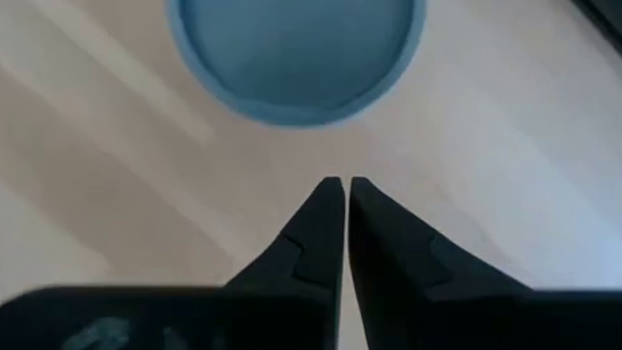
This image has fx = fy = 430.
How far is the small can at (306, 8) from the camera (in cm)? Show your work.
Real size ≈ 6.6 cm
Opposite edges: (169, 8), (425, 8)
Size in the image = 425 - 169 = 256 px
Distance from the camera = focal length × real size / size in the image = 430 × 6.6 / 256 = 11.1 cm
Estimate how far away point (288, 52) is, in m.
0.116
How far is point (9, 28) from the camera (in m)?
0.193
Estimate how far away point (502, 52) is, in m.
0.192
